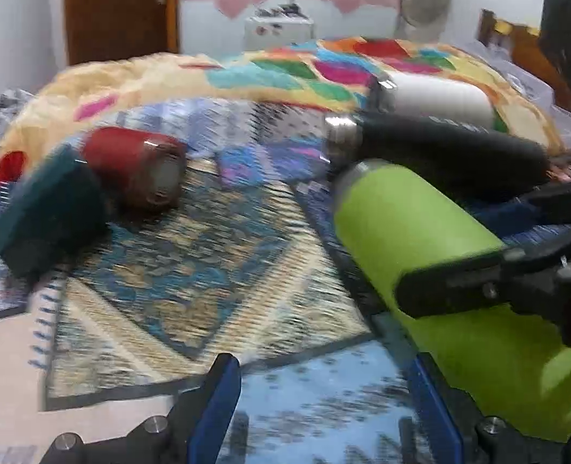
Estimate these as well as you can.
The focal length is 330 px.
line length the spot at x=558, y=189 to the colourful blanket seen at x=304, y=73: 670 millimeters
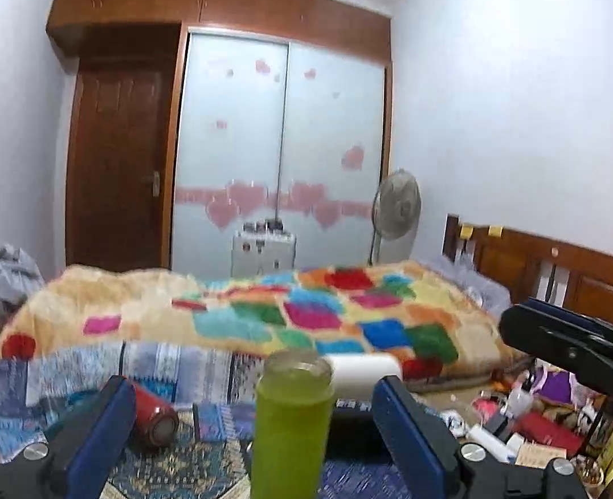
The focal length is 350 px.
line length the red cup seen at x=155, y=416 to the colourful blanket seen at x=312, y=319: 661 millimeters
